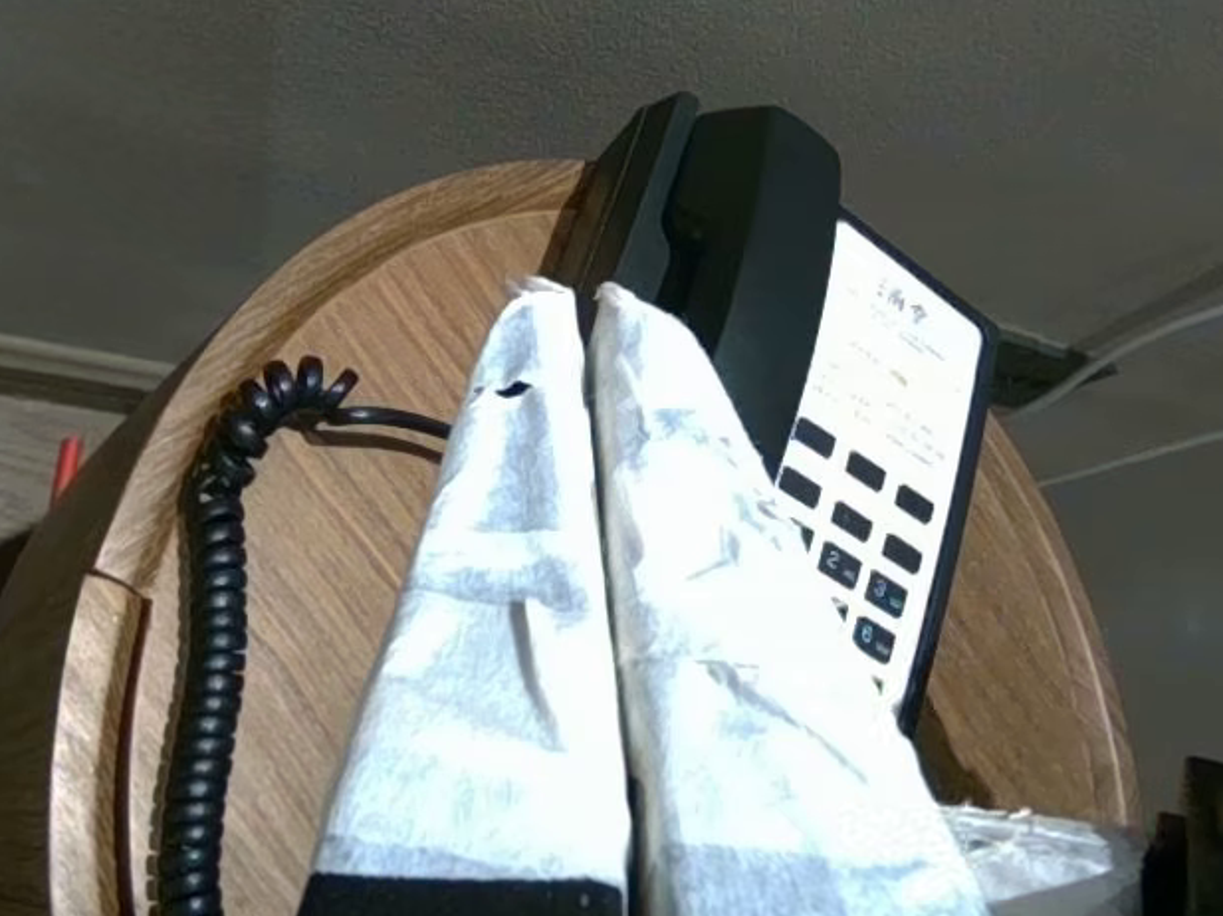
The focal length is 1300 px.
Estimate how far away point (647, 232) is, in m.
0.378
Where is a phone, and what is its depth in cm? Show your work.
Pixel: (849, 349)
Edge pixels: (632, 120), (959, 542)
Apparent size = sqrt((959 - 632)**2 + (542 - 120)**2) = 534 px
True size ~ 16.9 cm
Depth = focal length * true size / apparent size = 1300 * 16.9 / 534 = 41.1 cm
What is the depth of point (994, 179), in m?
0.652
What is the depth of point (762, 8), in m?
0.522
